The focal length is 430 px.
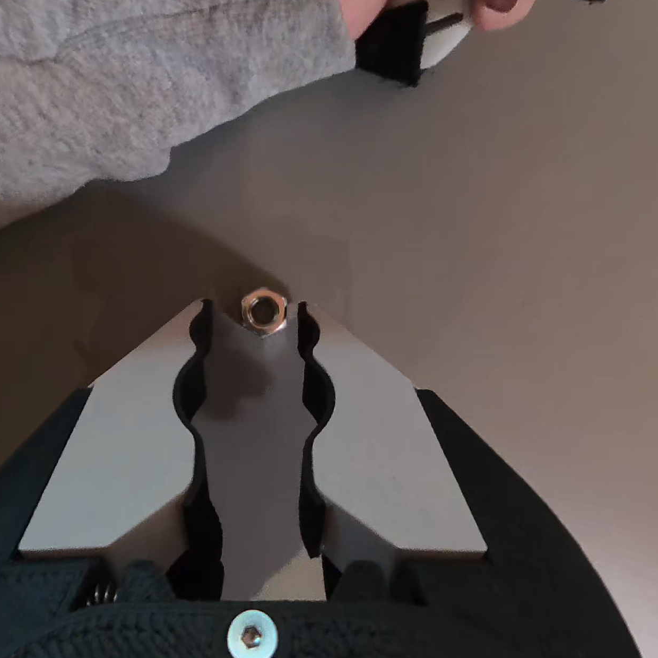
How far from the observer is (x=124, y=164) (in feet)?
0.41

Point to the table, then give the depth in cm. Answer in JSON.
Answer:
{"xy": [519, 273], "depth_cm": 18.1}

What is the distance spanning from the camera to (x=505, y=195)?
0.18m

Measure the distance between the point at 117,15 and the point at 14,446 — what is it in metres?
0.14

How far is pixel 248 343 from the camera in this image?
158mm

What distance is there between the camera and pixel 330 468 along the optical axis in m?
0.08

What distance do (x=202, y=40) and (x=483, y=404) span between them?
154mm

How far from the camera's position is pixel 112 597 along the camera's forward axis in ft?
0.20

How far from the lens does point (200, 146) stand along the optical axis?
155 millimetres

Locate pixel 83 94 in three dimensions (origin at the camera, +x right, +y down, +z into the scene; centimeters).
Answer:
(-6.5, -6.2, 10.5)

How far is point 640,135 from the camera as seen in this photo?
0.627 ft

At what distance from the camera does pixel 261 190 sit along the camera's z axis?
16.0 cm

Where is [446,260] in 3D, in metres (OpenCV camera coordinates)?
(0.042, -0.026, 0.175)
